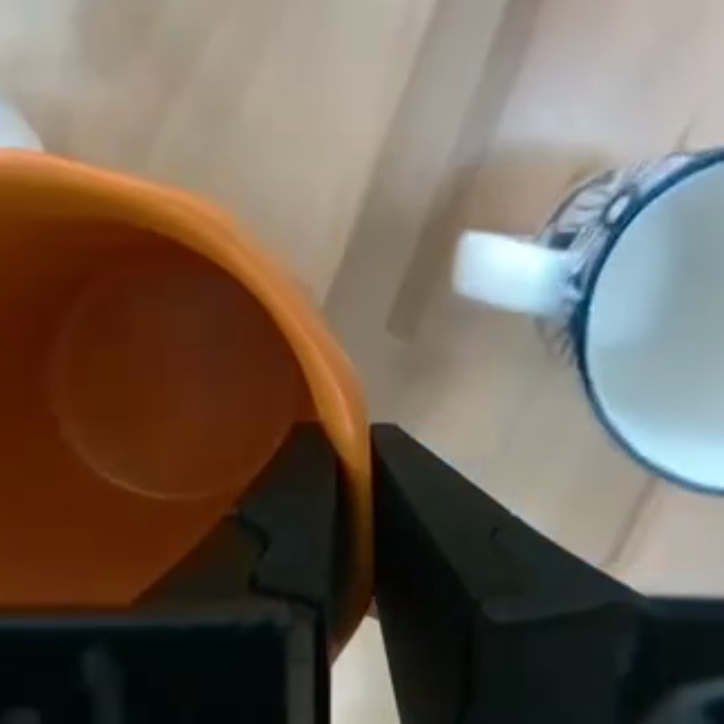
1. From what you can see, is the handle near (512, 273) narrow enough to fit between fingers opened to 30 mm?
yes
2. Pick the orange mug as your reference: is the handle to the left or to the right in the frame?
right
